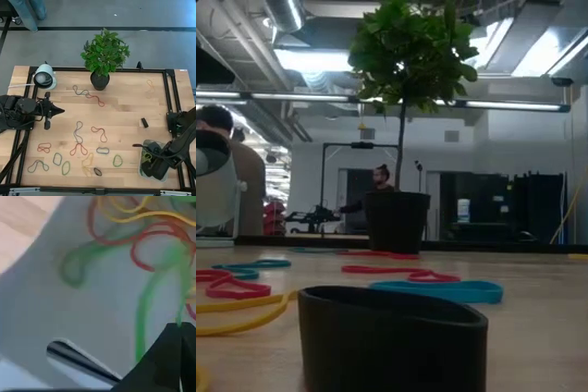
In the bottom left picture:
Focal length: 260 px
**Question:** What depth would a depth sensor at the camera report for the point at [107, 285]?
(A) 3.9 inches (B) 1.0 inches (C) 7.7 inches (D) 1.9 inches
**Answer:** C

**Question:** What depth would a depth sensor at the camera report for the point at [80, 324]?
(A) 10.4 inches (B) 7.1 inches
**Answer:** B

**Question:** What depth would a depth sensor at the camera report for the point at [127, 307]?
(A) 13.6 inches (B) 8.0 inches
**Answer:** B

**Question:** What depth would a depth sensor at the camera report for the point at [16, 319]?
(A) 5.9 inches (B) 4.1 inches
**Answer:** A

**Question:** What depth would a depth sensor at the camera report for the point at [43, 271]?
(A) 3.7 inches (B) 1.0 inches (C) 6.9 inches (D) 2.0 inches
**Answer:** C

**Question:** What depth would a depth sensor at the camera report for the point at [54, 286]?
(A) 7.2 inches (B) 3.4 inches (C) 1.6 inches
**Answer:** A

